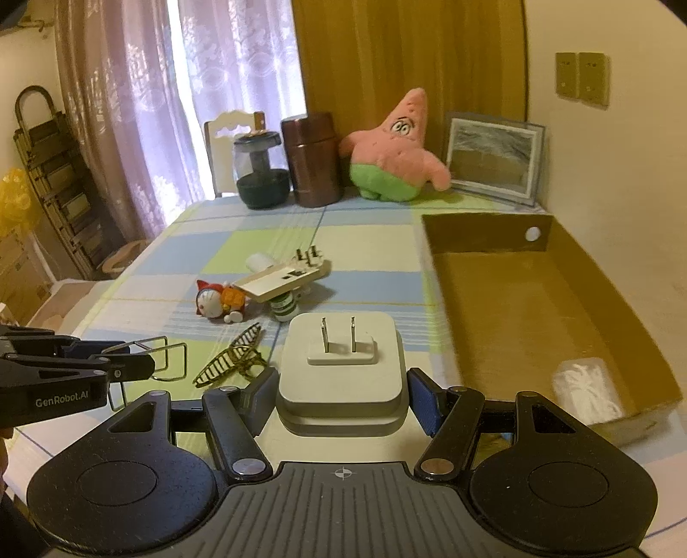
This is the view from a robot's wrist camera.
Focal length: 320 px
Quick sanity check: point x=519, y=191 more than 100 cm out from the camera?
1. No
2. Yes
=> 1
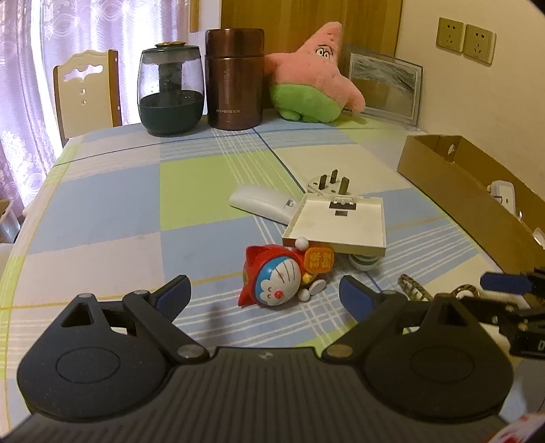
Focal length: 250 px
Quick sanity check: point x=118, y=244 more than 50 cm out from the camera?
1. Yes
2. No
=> 2
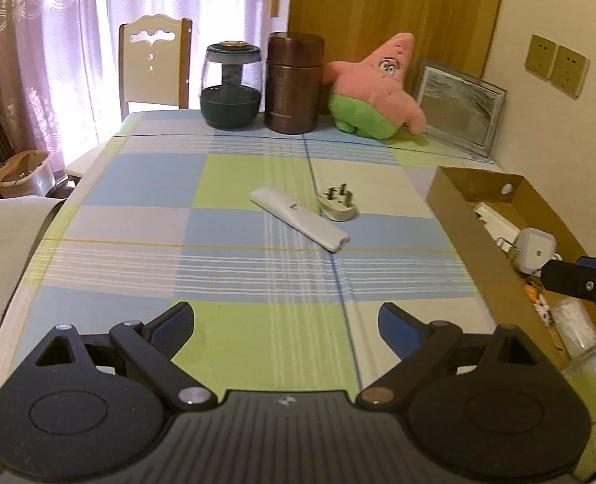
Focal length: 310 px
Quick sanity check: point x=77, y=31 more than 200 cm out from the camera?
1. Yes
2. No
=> 2
